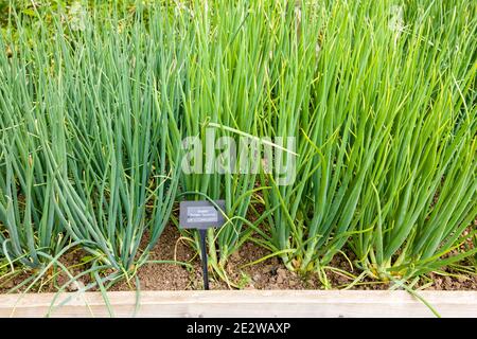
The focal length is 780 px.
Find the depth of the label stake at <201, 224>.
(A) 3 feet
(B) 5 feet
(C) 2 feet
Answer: B
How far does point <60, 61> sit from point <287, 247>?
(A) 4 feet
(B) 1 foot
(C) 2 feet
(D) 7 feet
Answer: C
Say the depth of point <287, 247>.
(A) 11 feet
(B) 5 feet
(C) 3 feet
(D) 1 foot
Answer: B
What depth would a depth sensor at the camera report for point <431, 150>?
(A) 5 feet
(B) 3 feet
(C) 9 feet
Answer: A
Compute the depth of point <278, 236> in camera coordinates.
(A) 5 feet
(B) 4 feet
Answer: A
